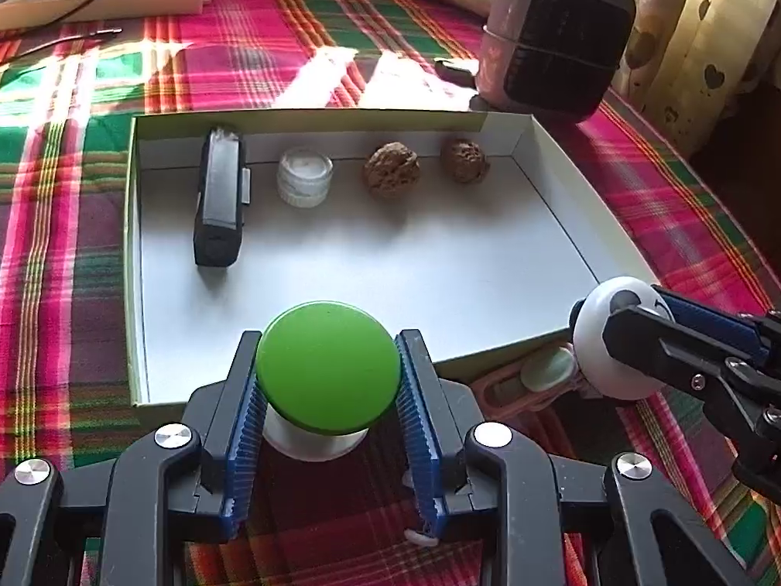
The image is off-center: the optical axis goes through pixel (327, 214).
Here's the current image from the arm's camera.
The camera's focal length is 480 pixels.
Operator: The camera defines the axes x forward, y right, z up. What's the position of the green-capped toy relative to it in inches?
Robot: (4.0, 0.0, -1.2)
